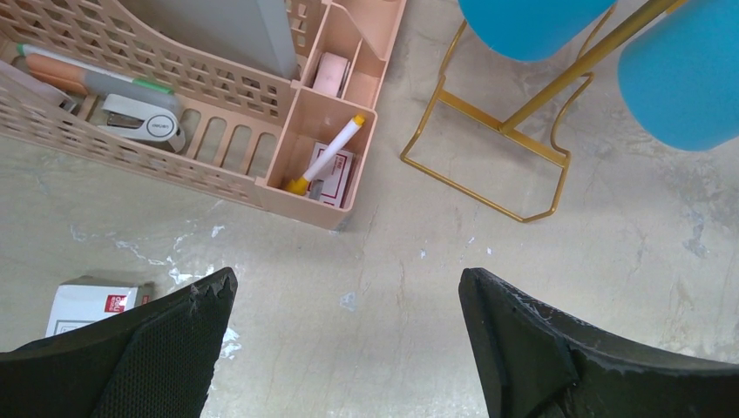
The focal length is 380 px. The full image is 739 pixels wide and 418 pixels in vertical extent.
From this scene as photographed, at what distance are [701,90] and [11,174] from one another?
18.94 inches

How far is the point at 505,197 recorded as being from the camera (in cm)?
39.8

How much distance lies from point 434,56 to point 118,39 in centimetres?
29.5

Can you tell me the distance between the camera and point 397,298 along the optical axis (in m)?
0.35

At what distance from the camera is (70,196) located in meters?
0.31

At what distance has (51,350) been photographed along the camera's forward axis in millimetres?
68

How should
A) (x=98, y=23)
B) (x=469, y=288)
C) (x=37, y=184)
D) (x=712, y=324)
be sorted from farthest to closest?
1. (x=712, y=324)
2. (x=37, y=184)
3. (x=98, y=23)
4. (x=469, y=288)

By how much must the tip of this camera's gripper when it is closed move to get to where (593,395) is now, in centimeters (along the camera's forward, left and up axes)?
(-8.0, -4.8, -0.9)

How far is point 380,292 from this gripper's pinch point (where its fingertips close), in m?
0.21

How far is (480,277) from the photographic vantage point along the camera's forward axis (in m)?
0.14

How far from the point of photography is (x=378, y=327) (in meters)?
0.34

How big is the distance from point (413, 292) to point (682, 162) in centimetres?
38.7

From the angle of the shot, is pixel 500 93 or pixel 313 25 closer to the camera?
pixel 313 25

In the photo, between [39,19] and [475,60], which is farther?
[475,60]

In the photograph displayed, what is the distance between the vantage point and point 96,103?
0.32 m

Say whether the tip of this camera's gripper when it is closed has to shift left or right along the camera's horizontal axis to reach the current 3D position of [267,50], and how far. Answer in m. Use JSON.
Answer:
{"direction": "left", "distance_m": 0.062}

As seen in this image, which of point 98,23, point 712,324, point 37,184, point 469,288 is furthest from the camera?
point 712,324

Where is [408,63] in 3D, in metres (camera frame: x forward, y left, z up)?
(0.405, -0.036, 0.162)

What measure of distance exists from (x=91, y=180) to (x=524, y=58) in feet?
1.14

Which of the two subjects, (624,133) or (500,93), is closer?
(500,93)

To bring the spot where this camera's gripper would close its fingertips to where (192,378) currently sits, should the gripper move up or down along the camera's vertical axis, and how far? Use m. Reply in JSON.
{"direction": "down", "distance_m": 0.025}

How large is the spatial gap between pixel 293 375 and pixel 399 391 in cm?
9.6

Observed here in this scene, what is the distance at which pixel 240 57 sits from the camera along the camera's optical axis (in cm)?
27.2

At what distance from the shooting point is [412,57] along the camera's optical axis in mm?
408

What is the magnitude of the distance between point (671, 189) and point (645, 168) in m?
0.04

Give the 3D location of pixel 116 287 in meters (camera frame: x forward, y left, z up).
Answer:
(0.274, 0.192, -0.056)

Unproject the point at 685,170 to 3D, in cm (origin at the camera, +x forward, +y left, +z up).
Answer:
(45.9, -38.5, 5.3)
